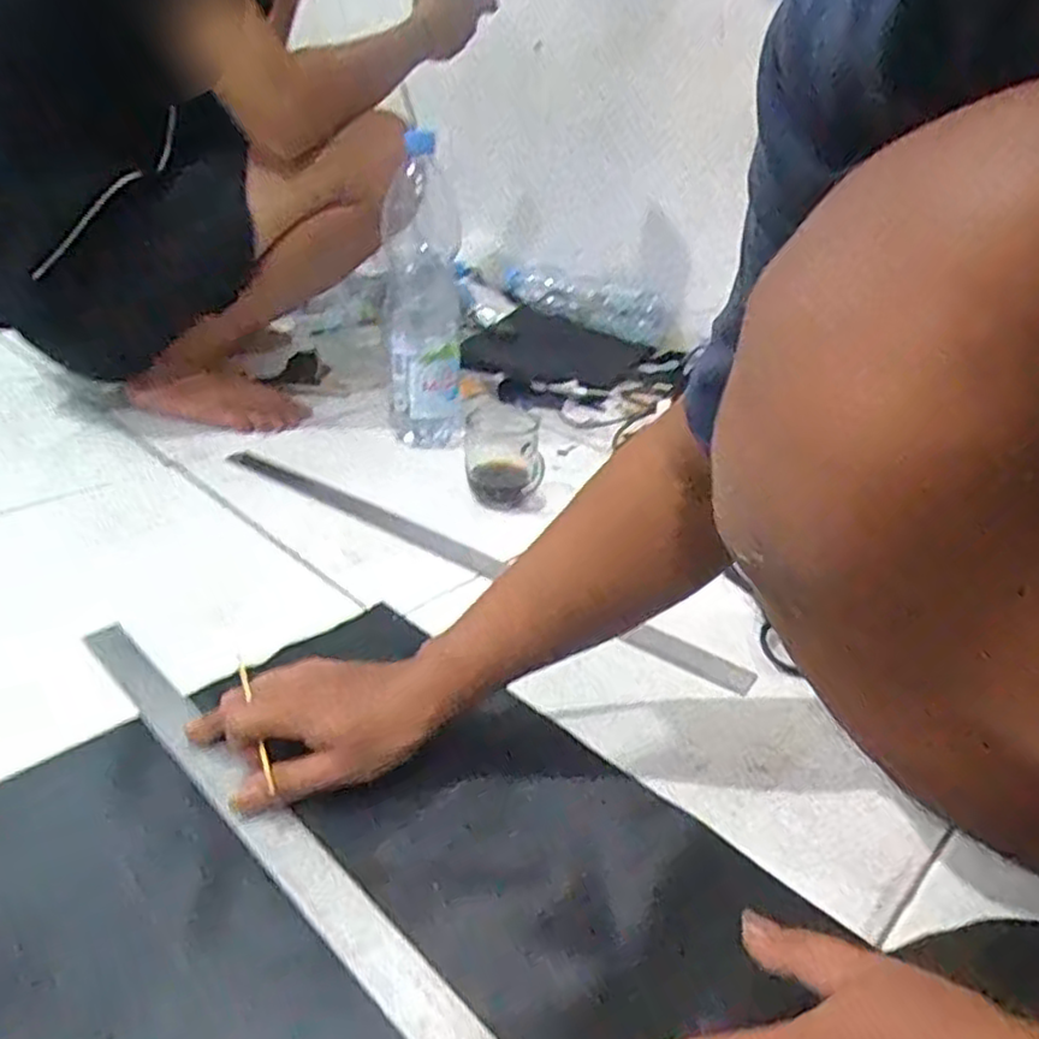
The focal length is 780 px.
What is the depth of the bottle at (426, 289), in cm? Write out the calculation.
Opposite edges: (418, 128), (426, 448)
Real size ≈ 36.5 cm
Size in pixels = √((426 - 418)² + (448 - 128)²) = 320 px
Distance from the camera = focal length × real size / size in pixels = 780 × 36.5 / 320 = 89.0 cm
